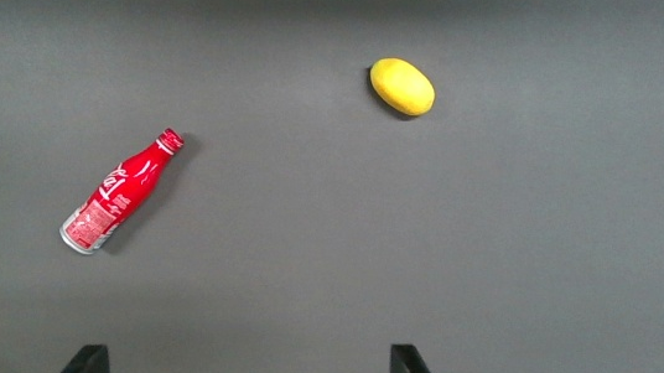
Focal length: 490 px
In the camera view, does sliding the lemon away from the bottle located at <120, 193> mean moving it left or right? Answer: right
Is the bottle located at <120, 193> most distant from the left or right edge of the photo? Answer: right
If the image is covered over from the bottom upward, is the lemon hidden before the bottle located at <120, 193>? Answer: no
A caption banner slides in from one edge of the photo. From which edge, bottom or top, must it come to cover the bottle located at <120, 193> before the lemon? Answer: bottom
